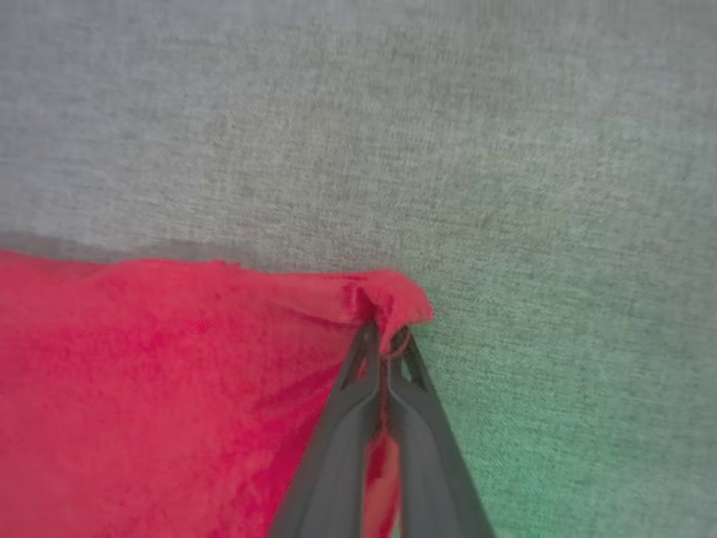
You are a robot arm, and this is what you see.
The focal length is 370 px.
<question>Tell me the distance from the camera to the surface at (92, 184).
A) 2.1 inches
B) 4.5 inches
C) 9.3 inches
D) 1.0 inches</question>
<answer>B</answer>
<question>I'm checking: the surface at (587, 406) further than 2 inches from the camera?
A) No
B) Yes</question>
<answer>B</answer>
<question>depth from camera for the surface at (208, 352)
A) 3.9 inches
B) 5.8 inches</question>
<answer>A</answer>
